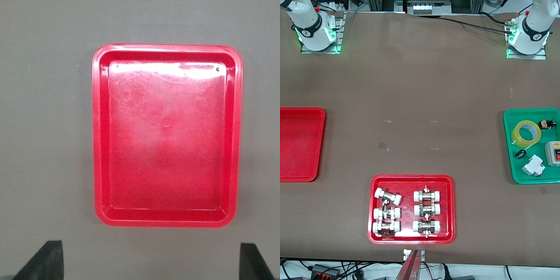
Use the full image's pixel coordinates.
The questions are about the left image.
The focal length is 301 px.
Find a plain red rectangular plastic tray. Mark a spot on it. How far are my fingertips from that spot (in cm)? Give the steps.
Where the fingertips would meet: pixel (154, 249), depth: about 16.4 cm
Plain red rectangular plastic tray: pixel (101, 139), depth: about 54.4 cm
Forward = object depth - fingertip depth = 54.4 - 16.4 = 38.0 cm
Right of the fingertips: about -12.1 cm
Down from the fingertips: about -6.1 cm
Distance = sqrt(forward^2 + right^2 + down^2) = sqrt(38.0^2 + (-12.1)^2 + (-6.1)^2) = 40.3 cm
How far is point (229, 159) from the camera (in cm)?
56.2
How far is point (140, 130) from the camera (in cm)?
56.8
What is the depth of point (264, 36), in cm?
54.7
